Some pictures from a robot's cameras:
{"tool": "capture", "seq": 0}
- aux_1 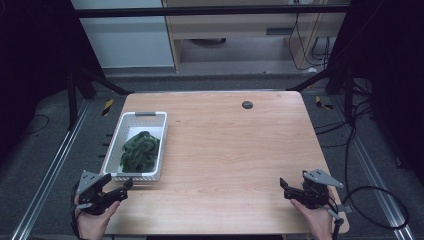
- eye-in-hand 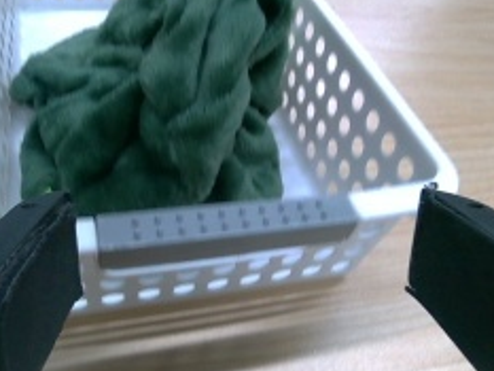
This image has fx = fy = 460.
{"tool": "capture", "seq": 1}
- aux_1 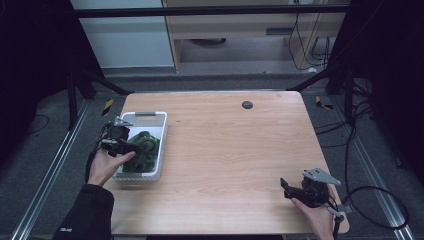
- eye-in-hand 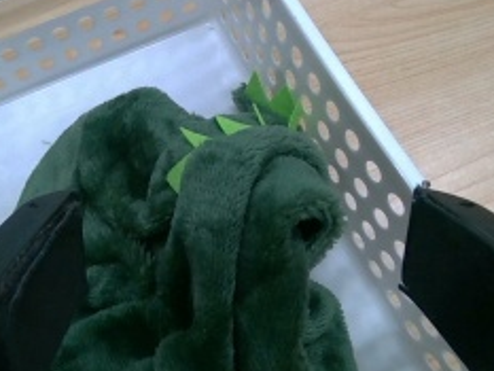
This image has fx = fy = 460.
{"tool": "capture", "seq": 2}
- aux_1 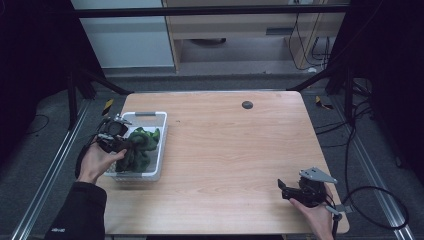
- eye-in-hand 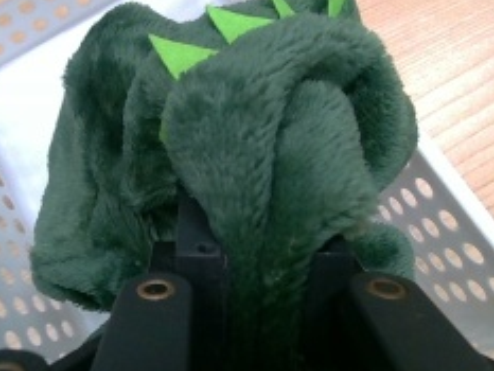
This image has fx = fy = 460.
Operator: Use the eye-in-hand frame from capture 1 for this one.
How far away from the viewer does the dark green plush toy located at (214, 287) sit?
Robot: 4.7 inches.
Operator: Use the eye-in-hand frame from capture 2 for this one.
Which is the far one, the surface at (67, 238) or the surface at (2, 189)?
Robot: The surface at (2, 189).
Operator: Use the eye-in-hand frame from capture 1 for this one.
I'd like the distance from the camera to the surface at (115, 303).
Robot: 6.6 inches.
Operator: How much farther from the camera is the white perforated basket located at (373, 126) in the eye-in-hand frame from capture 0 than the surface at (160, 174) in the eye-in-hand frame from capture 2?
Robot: 3.9 inches.
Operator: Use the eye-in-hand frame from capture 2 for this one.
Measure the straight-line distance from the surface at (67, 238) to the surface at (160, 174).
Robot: 1.8 inches.
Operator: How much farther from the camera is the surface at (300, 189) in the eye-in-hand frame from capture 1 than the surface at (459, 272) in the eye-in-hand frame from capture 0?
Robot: 1.5 inches.
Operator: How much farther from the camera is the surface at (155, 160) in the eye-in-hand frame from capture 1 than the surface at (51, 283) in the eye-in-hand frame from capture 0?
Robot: 3.3 inches.
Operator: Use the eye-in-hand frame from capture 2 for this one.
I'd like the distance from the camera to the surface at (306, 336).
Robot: 3.3 inches.
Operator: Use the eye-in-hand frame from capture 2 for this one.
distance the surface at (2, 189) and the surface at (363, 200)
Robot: 8.0 inches.
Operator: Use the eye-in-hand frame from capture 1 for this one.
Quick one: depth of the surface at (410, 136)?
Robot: 9.7 inches.
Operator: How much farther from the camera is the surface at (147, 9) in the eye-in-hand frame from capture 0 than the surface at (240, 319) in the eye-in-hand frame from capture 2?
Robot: 6.1 inches.
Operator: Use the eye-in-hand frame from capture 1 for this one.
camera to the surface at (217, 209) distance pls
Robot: 4.9 inches.
